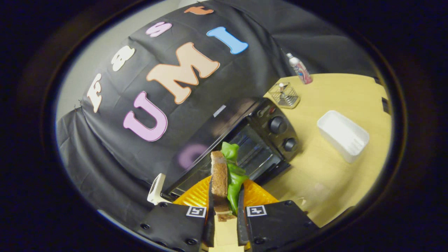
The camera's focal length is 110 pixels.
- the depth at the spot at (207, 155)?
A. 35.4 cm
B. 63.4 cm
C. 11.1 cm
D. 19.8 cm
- D. 19.8 cm
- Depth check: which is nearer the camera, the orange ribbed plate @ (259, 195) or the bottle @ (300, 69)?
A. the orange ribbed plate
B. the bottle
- A. the orange ribbed plate
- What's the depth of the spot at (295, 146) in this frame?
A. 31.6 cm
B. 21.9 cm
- B. 21.9 cm
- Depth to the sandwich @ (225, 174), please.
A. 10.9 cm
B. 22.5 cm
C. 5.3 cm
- A. 10.9 cm
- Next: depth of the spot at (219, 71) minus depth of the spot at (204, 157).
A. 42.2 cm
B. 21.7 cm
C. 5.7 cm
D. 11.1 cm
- A. 42.2 cm
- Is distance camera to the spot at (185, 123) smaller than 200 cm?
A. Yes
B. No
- A. Yes
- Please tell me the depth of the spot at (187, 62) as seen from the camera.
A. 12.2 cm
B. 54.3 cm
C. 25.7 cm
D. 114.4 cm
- B. 54.3 cm
